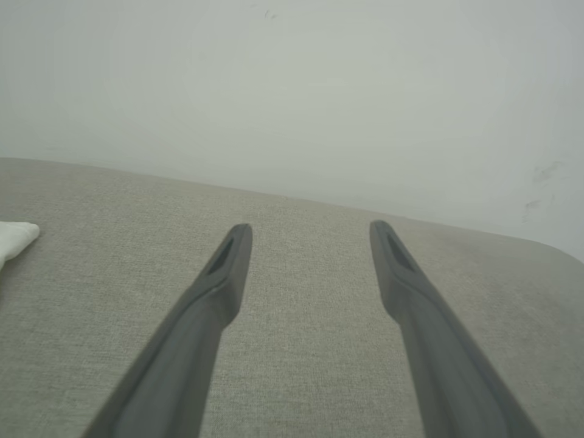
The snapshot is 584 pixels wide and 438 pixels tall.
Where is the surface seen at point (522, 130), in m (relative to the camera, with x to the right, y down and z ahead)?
(0.538, -0.207, 0.626)

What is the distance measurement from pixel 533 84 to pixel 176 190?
0.745 metres

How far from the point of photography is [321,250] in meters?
0.366

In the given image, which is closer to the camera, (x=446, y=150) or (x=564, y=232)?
(x=446, y=150)

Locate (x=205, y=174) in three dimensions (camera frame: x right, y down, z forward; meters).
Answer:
(-0.179, -0.093, 0.644)

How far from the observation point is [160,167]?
0.632m

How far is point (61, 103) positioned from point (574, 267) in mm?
1021

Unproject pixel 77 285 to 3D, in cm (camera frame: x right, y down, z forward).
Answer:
(-17.7, 5.5, 26.2)

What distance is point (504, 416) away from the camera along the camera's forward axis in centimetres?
4.5

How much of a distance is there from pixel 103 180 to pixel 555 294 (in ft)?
2.194

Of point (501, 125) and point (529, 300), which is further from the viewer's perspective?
point (501, 125)

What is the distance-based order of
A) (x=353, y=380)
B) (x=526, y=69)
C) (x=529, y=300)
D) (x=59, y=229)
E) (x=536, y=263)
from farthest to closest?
(x=526, y=69)
(x=536, y=263)
(x=529, y=300)
(x=59, y=229)
(x=353, y=380)

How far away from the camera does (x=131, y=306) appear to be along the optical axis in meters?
0.254

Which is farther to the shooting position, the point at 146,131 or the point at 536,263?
the point at 146,131

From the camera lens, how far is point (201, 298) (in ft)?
0.257

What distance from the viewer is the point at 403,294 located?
0.074 meters

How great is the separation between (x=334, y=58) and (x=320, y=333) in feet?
1.605

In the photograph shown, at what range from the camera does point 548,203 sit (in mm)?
738

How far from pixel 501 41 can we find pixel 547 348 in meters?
0.569

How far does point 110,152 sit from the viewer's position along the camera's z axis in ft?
2.012

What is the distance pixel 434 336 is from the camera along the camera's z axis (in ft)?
0.202

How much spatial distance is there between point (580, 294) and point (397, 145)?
1.390 ft

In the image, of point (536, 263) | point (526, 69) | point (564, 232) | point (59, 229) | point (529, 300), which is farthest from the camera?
point (564, 232)
